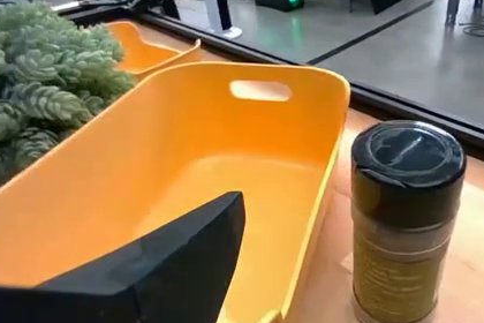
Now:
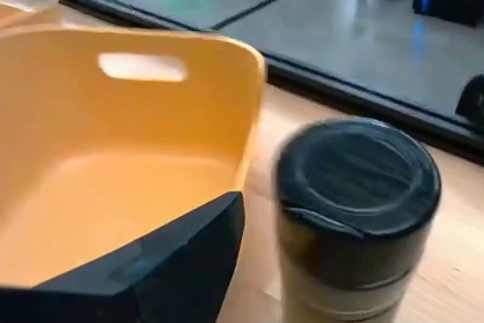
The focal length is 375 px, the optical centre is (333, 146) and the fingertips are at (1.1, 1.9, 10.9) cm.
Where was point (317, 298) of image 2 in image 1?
[377, 240]
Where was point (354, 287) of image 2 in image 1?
[402, 230]
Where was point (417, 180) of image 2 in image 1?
[448, 157]
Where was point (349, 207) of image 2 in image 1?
[399, 169]
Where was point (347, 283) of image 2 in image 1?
[397, 225]
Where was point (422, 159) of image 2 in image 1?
[454, 146]
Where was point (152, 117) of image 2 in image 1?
[262, 128]
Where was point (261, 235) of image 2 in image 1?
[340, 222]
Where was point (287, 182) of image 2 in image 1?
[360, 154]
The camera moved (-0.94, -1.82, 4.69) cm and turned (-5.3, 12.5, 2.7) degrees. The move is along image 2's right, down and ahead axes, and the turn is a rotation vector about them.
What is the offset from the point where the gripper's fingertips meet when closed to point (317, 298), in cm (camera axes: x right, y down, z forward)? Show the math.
In image 1: (377, 240)
Lens distortion: small
Corrected for the turn = (377, 240) rotated by (5.3, -12.5, -2.7) degrees = (298, 203)
Shift in y = 203 − 298 = -95 px
Pixels from centre = 203 − 146 = 57 px
Depth = (focal length × move down − pixels from centre × move ahead) / shift = (375 × (-1.82) − 57 × 4.69) / (-95) = (-682.5 − 267.33) / (-95) = -949.83 / (-95) = 10.0 cm
Right of the camera = (x − centre x) × depth / focal length = (317 − 333) × 10.0 / 375 = -0.4 cm
Down from the camera = (y − centre y) × depth / focal length = (298 − 146) × 10.0 / 375 = 4.1 cm
From the fingertips = (right, down, depth) − fingertips = (-0.4, 4.1, 10.0) − (1.1, 1.9, 10.9) = (-1.5, 2.2, -0.9) cm
If I closed now, would that point be between the fingertips? maybe
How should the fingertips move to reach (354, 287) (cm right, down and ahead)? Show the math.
In image 1: (402, 230)
Lens distortion: small
Corrected for the turn = (402, 230) rotated by (5.3, -12.5, -2.7) degrees = (322, 192)
Shift in y = 192 − 287 = -95 px
Pixels from centre = 192 − 146 = 46 px
Depth = (focal length × move down − pixels from centre × move ahead) / shift = (375 × (-1.82) − 46 × 4.69) / (-95) = (-682.5 − 215.74) / (-95) = -898.24 / (-95) = 9.5 cm
Right of the camera = (x − centre x) × depth / focal length = (354 − 333) × 9.5 / 375 = 0.5 cm
Down from the camera = (y − centre y) × depth / focal length = (287 − 146) × 9.5 / 375 = 3.6 cm
From the fingertips = (right, down, depth) − fingertips = (0.5, 3.6, 9.5) − (1.1, 1.9, 10.9) = (-0.6, 1.7, -1.4) cm
If I closed now, would that point be between the fingertips? maybe
